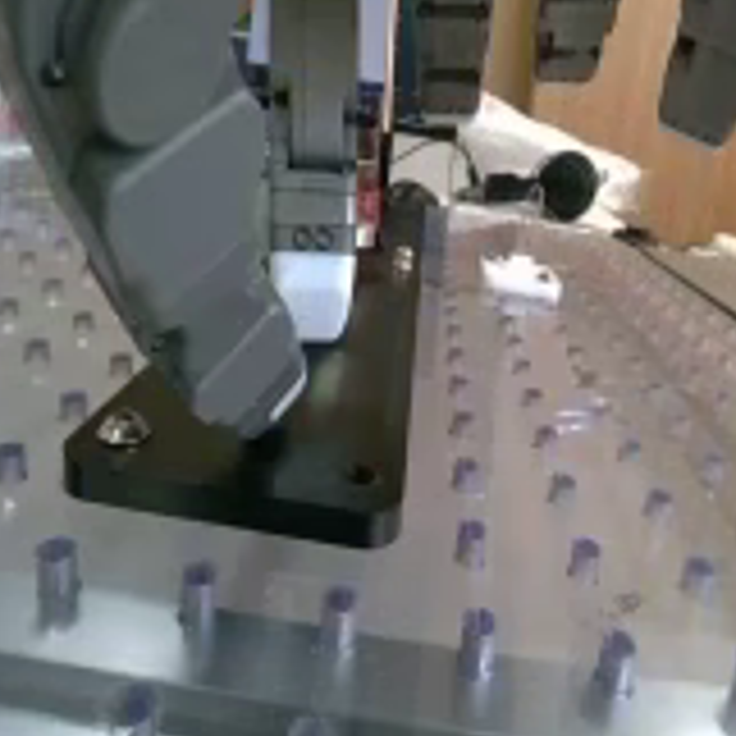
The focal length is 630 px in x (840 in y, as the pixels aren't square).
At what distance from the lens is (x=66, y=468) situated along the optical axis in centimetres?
13.0

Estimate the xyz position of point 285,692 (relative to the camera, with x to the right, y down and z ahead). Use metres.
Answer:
(-0.012, 0.037, 0.098)

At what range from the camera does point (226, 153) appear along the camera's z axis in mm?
77

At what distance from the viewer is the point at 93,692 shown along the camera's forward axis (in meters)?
0.10

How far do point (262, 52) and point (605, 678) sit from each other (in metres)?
1.22

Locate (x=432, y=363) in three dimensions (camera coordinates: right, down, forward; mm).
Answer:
(23, -1, 220)

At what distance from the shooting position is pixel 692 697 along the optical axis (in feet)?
0.34

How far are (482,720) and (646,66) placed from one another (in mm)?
2902

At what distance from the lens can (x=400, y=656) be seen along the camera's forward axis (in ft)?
0.35

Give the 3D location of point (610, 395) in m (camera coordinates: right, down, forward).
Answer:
(0.085, 0.007, 0.214)

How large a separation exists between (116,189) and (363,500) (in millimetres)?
73

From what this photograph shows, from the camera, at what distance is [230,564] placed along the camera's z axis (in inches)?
4.75

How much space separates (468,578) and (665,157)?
291.2 centimetres

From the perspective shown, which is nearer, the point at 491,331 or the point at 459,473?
the point at 459,473

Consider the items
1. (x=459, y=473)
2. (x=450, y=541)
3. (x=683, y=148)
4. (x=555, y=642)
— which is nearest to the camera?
(x=555, y=642)

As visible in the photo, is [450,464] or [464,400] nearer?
[450,464]

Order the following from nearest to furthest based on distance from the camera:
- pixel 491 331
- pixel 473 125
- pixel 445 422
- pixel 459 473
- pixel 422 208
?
pixel 459 473 < pixel 445 422 < pixel 491 331 < pixel 422 208 < pixel 473 125

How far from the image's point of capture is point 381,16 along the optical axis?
3.734 feet

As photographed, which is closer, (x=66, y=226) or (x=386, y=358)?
(x=386, y=358)

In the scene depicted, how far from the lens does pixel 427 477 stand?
155mm

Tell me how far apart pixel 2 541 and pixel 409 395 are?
3.67 inches

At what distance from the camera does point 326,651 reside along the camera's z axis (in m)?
0.11

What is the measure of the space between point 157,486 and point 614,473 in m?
0.12
